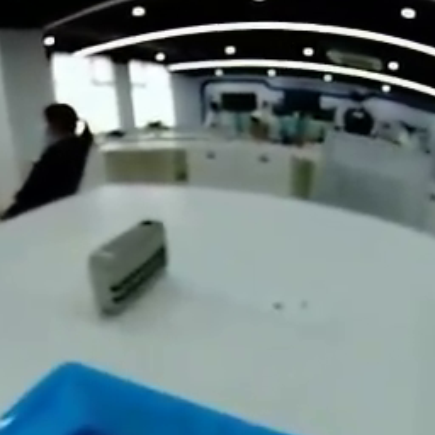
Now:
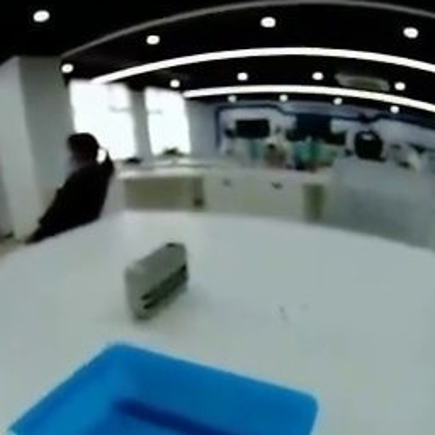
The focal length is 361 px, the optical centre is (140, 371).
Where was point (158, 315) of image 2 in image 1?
[130, 307]
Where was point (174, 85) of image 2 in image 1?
[159, 59]
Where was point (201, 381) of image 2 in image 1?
[178, 418]
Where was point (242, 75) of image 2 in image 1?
[229, 49]
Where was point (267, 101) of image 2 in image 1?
[255, 75]
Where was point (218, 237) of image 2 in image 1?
[200, 213]
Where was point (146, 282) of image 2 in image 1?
[116, 271]
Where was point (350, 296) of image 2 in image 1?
[353, 287]
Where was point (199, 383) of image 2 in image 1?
[175, 420]
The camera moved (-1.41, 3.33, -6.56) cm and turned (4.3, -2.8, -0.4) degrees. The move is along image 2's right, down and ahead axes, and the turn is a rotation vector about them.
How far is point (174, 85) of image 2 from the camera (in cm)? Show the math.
Same point in image 1: (159, 59)
Lens distortion: too large to triangulate
Depth by eye ≈ 477.0 cm
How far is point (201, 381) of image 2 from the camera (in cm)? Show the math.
Same point in image 1: (178, 418)
Lens distortion: small
With the camera's turn undone = (178, 418) rotated by (-4.3, 2.8, 0.4) degrees = (196, 447)
Shift in y = 447 - 381 = 66 px
Pixels from centre = 447 - 371 = 76 px
Depth = (focal length × move down - pixels from centre × move ahead) / shift = (361 × 3.33 - 76 × (-6.56)) / 66 = (1202.13 - (-498.56)) / 66 = 1700.69 / 66 = 25.8 cm
